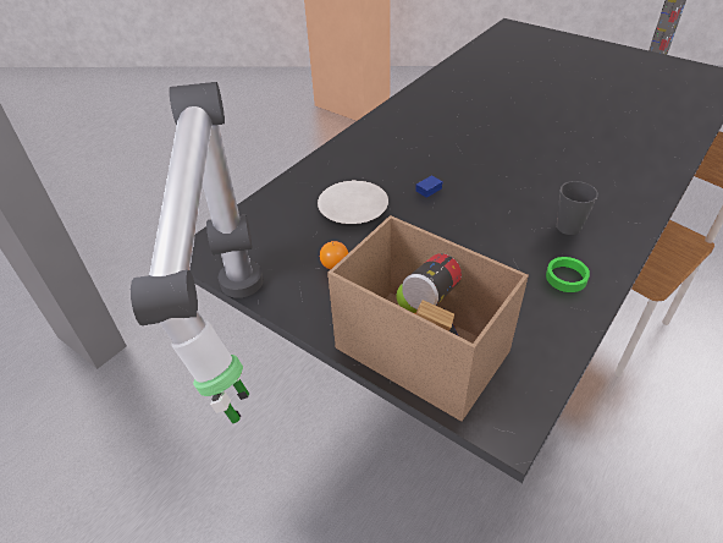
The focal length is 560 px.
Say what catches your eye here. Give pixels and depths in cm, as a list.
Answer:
- plate (353,202): 152.7 cm
- block (429,186): 153.4 cm

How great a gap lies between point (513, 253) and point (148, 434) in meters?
1.495

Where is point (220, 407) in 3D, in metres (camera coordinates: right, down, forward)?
(-0.228, 0.220, 0.914)

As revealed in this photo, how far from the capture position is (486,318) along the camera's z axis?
3.717 ft

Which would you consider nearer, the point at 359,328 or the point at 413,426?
the point at 359,328

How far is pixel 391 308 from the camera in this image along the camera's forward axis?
970mm

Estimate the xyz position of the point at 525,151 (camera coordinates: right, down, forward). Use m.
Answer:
(0.492, -0.361, 1.687)

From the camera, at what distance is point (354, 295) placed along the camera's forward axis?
101.5 centimetres

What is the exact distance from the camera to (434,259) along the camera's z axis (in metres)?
1.065

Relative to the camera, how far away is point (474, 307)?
3.727 ft

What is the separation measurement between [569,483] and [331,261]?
121.4 centimetres

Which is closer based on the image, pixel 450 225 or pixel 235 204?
pixel 235 204

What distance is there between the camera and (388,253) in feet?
3.909

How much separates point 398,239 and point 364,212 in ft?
1.176

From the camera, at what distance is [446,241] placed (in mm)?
1076

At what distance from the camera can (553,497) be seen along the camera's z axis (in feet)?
6.090

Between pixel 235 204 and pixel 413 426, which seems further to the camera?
pixel 413 426

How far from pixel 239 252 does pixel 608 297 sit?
2.699ft
